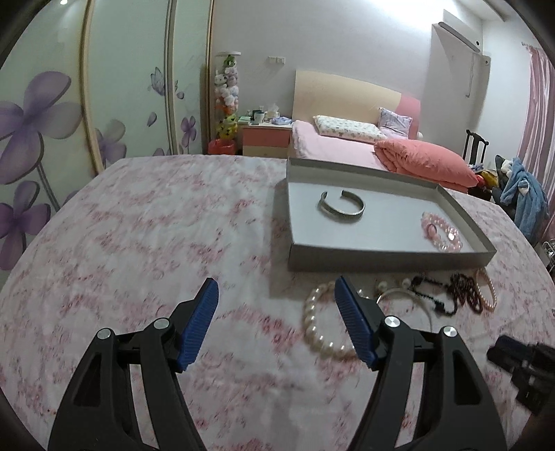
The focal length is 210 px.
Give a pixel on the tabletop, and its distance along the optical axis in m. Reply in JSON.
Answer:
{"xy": [139, 226], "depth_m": 0.232}

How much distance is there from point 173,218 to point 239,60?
7.085ft

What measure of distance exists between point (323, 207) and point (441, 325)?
0.212m

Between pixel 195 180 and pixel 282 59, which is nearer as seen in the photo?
pixel 195 180

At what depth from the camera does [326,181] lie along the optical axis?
34.8 centimetres

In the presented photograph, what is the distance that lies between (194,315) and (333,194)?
0.283 m

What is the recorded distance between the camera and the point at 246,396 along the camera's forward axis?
109mm

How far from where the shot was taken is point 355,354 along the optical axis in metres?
0.136

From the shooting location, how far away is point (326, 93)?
1.804 metres

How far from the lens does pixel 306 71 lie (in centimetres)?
169.1

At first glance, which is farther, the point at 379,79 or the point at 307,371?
the point at 379,79

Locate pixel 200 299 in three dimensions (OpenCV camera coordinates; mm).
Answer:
(-34, 33, 89)

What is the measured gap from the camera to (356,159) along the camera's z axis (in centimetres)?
134.7

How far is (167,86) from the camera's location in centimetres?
107.3

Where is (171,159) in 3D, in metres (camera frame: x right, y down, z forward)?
(-0.222, -0.139, 0.399)

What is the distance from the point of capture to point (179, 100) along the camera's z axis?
4.183ft

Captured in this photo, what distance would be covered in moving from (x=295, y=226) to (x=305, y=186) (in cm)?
10.3
